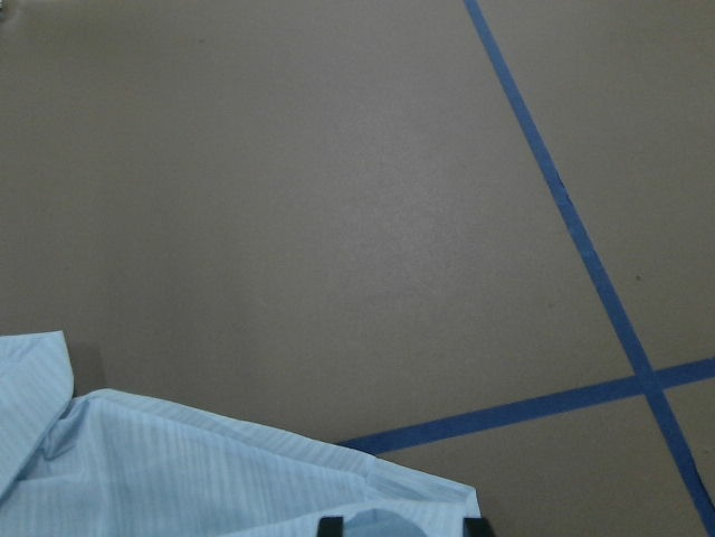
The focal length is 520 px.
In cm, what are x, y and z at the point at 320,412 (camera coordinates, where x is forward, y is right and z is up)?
(26.6, -2.0, -7.5)

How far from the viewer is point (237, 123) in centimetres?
36.0

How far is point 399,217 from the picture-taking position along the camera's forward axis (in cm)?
32.0

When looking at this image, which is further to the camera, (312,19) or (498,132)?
(312,19)

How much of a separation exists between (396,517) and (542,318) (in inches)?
5.23

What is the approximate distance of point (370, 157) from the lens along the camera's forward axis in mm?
343

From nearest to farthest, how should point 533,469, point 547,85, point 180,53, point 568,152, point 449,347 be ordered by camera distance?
point 533,469
point 449,347
point 568,152
point 547,85
point 180,53

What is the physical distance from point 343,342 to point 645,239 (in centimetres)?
19.0

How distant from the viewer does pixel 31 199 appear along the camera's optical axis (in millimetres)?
336

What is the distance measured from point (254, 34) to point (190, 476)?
322mm

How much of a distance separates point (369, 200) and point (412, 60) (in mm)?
130

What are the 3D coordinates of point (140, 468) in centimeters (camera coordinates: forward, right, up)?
(25.6, -10.8, -10.0)

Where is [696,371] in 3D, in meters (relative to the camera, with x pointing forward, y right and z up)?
(0.270, 0.177, -0.055)

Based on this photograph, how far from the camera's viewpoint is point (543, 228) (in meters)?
0.31

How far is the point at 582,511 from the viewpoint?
0.792 feet

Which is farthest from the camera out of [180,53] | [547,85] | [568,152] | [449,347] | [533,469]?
[180,53]

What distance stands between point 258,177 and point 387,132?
0.09 meters

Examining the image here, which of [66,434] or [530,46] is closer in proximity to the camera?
[66,434]

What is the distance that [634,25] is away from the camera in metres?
0.39

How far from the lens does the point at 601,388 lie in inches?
10.55

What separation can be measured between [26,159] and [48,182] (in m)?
0.03

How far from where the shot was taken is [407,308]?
292 mm

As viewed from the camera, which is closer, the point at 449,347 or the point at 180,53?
the point at 449,347
